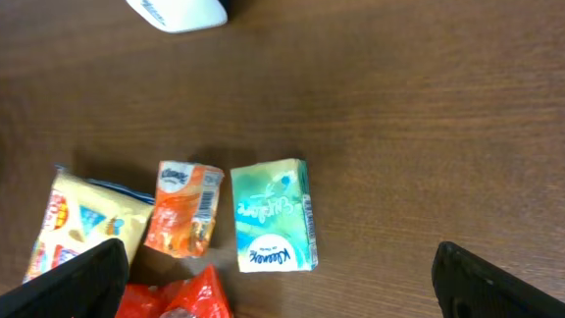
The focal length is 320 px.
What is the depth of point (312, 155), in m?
0.24
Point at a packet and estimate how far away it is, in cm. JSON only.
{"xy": [276, 239], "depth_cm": 21.0}
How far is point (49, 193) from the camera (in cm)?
38.0
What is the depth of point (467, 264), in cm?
7.9
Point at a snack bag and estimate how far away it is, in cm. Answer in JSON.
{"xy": [188, 182], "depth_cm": 24.6}
